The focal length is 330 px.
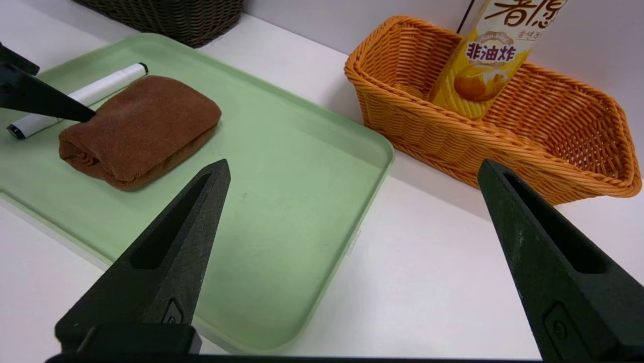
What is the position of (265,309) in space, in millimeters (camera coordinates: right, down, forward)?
(-45, 95, 246)

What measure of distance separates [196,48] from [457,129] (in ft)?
1.229

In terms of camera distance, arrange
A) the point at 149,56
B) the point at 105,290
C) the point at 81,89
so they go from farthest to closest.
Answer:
1. the point at 149,56
2. the point at 81,89
3. the point at 105,290

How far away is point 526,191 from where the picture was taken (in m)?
0.095

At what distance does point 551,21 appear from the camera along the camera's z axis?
0.273 meters

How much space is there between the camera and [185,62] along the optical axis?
1.412ft

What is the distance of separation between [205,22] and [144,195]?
0.277 m

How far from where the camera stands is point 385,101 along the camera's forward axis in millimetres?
315

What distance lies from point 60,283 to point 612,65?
58.4 centimetres

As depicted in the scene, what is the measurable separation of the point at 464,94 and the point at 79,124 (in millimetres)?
361

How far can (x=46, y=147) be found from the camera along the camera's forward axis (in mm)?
309

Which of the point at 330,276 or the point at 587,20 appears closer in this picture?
the point at 330,276

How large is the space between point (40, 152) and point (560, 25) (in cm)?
56.5

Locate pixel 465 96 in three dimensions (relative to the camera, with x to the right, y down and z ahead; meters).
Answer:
(0.146, -0.091, 0.339)

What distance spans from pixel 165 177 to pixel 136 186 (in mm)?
30

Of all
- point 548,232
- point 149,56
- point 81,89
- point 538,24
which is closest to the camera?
point 548,232

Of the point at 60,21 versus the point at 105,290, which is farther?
the point at 60,21

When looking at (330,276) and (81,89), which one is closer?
(330,276)

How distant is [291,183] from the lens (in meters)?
0.328

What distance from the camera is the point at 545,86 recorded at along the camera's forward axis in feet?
1.324

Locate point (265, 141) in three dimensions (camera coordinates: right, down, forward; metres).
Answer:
(-0.065, -0.047, 0.360)

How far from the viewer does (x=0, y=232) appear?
253 millimetres

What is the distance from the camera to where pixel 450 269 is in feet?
0.973
